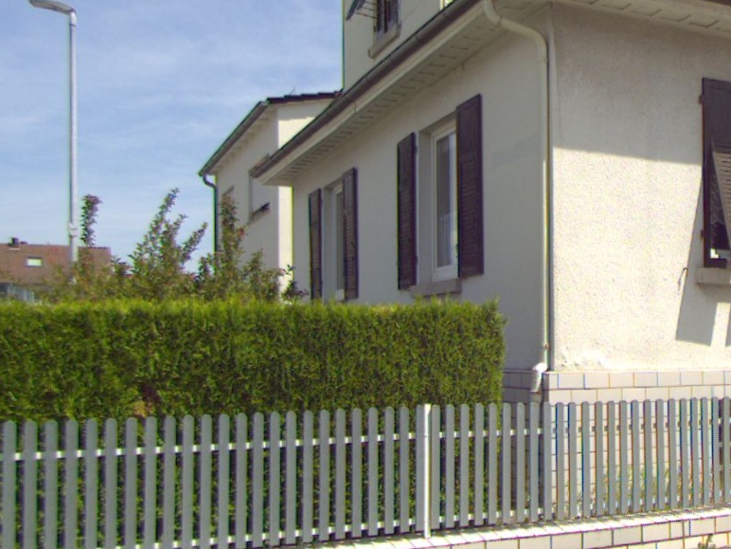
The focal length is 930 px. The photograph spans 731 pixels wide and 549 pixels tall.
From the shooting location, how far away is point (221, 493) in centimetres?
627

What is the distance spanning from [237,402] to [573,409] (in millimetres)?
2619

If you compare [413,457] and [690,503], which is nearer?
[413,457]

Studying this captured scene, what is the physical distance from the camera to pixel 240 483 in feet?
20.7

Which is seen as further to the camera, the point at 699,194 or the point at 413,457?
the point at 699,194

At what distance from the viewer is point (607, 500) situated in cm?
665

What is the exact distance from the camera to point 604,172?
7821mm

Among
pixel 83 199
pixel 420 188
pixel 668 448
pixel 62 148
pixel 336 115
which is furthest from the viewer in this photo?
pixel 62 148

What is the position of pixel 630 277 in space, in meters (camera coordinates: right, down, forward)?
(2.28, 0.01, 7.84)

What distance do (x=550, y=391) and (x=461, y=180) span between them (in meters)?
2.57

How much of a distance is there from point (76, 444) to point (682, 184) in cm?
529

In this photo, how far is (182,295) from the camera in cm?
773

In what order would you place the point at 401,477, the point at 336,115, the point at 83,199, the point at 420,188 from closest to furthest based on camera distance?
the point at 401,477 < the point at 83,199 < the point at 420,188 < the point at 336,115

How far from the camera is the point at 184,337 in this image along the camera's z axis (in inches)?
248

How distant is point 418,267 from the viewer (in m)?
10.6

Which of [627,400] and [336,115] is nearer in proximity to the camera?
[627,400]

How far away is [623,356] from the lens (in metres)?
7.75

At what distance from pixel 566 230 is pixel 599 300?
64 centimetres

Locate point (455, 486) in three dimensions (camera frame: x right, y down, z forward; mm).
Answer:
(610, 1385, 6304)

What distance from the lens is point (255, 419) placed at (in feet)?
20.8

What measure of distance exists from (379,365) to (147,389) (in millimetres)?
1470

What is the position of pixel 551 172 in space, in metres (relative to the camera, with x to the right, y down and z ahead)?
(1.53, -0.82, 7.64)

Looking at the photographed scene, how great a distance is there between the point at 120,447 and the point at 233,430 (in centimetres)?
66
